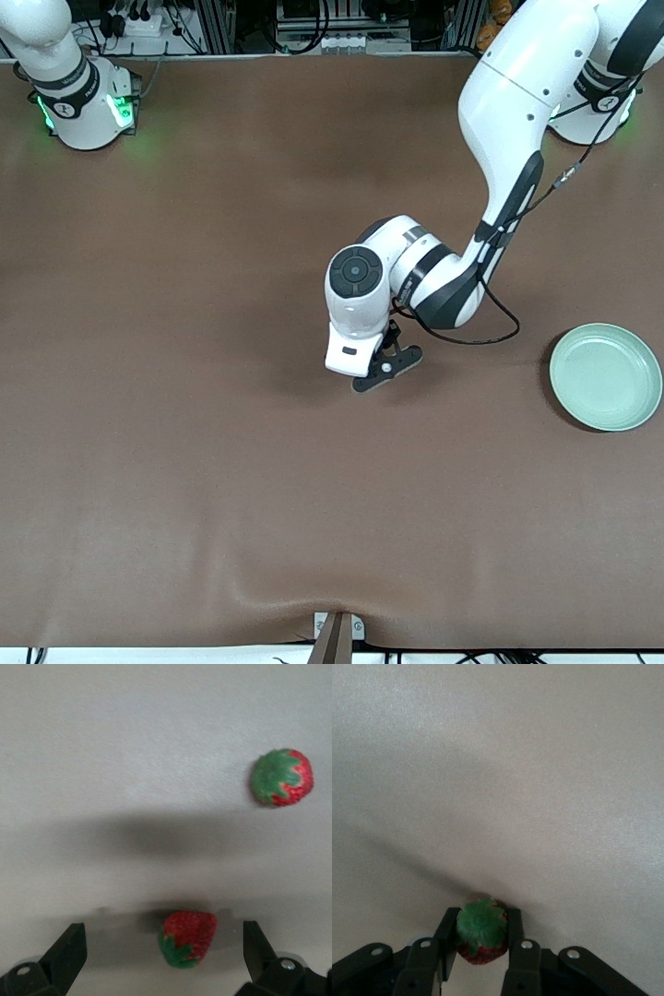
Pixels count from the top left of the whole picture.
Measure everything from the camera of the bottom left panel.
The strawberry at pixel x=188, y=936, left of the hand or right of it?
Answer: Right.
